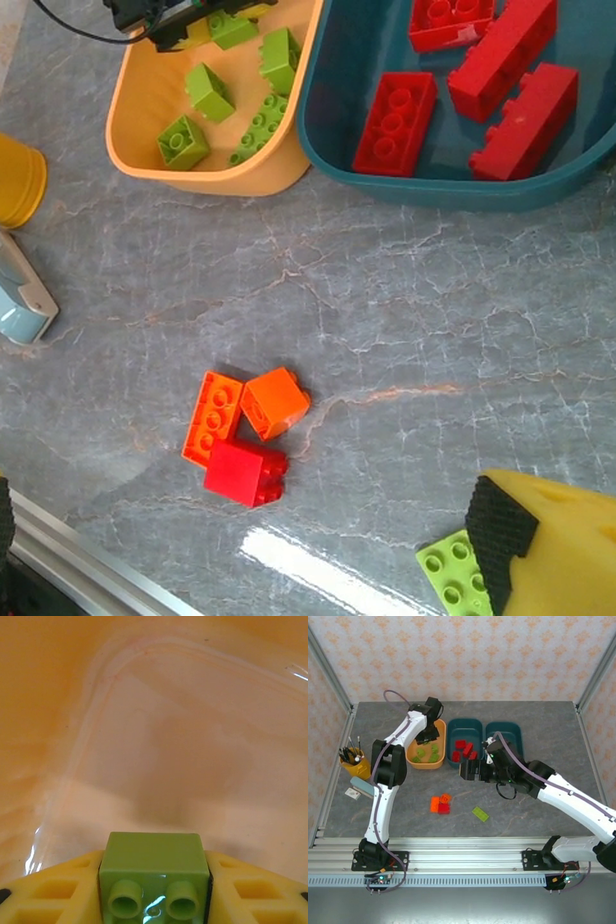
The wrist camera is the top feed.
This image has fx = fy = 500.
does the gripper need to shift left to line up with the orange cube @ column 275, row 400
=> No.
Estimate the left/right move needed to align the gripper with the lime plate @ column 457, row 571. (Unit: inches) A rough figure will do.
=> Roughly 4in right.
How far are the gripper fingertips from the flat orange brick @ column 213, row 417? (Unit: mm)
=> 264mm in a straight line.
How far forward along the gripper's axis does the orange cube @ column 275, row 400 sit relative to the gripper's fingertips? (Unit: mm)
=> The orange cube @ column 275, row 400 is 186mm ahead.
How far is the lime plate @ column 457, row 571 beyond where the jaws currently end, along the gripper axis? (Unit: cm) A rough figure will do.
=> 10cm from the fingertips.
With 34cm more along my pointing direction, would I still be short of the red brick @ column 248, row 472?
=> No.
